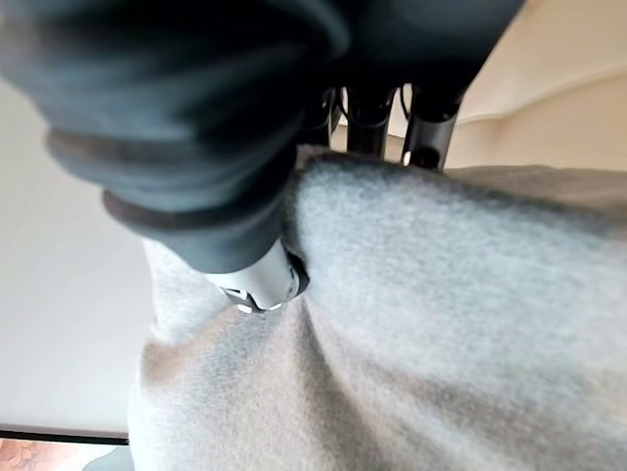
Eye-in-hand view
Input: What depth would a depth sensor at the camera report for point (178, 229)?
Output: About 6.7 cm.
Input: Is point (73, 138) nearer the camera than point (258, 271), or is it the reverse?
Output: Point (73, 138).
Input: depth of point (540, 359)
Output: About 8.6 cm.
